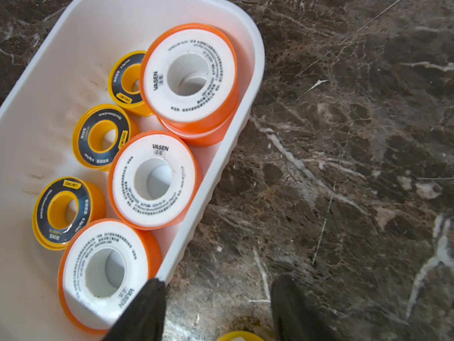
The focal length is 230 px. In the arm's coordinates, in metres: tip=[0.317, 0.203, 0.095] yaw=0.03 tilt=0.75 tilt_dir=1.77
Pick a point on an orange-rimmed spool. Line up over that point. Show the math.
Orange-rimmed spool: at (189, 86)
Where the gripper would land: (235, 261)
Error right in the picture: about -0.031 m
Error up in the picture: about 0.120 m
Picture right, in the arm's axes = (cos(yaw), sin(yaw)) = (cos(0.03), sin(0.03)) = (1.000, 0.030)
Picture up, in the arm's axes = (-sin(yaw), cos(yaw)) = (-0.030, 1.000)
Move = error right * picture right + error up * picture up = -0.031 * (1.000, 0.030) + 0.120 * (-0.030, 1.000) = (-0.035, 0.119) m
New position = tip + move = (0.317, 0.203) + (-0.035, 0.119) = (0.282, 0.322) m
Distance to move = sqrt((-0.035)^2 + 0.119^2) = 0.124 m
Lined up before moving (within 0.02 m)? 0.124 >= 0.02, so no
